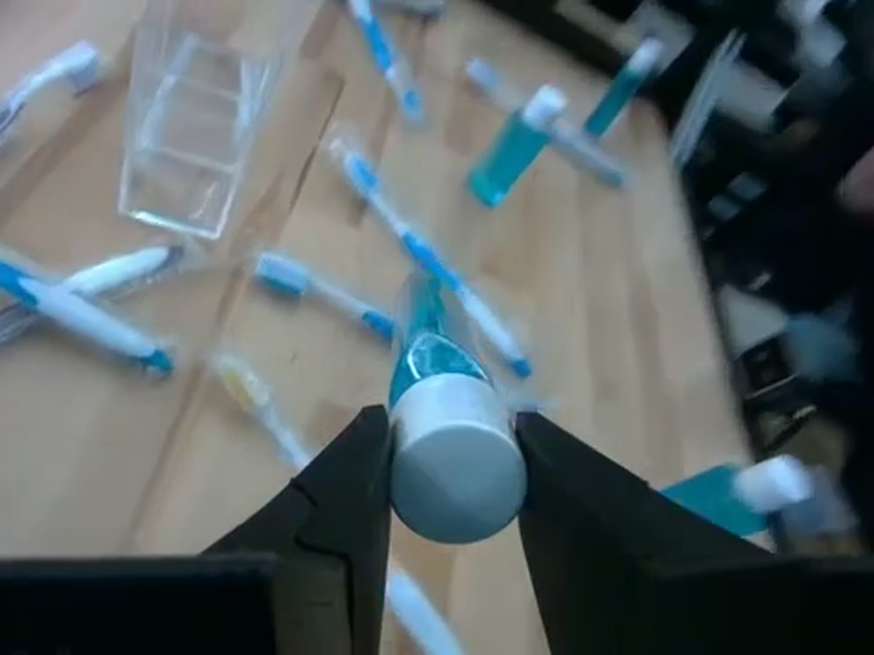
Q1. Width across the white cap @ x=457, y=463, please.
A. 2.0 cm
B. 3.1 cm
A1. A

